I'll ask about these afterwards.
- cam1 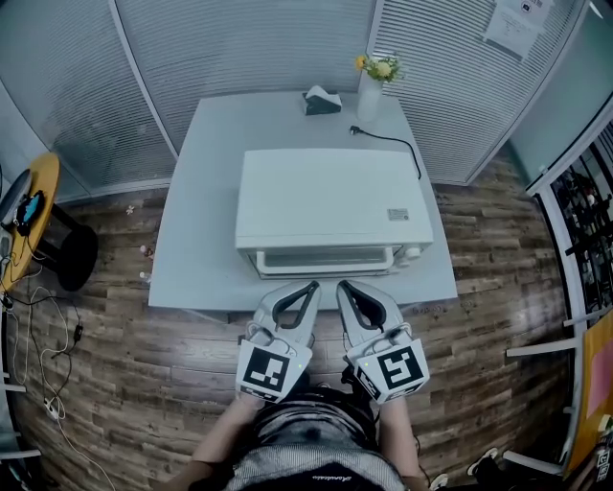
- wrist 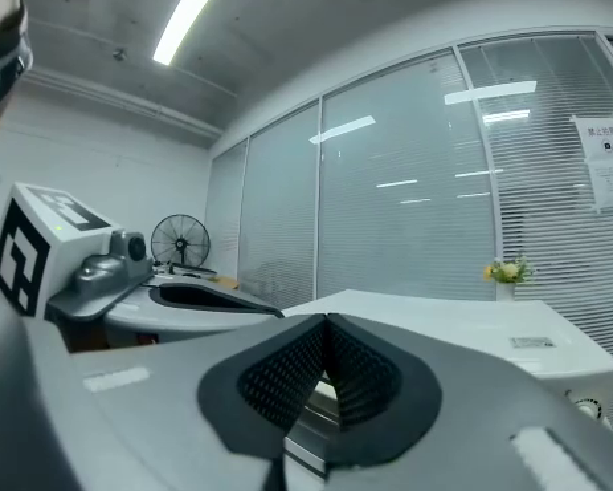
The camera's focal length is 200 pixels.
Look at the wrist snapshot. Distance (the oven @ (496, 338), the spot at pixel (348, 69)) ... 188 centimetres
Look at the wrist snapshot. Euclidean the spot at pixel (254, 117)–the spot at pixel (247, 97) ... 52 centimetres
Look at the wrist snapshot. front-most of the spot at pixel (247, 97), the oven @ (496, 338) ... the oven @ (496, 338)
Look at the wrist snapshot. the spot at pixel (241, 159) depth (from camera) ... 224 centimetres
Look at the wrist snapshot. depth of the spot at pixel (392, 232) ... 107 centimetres
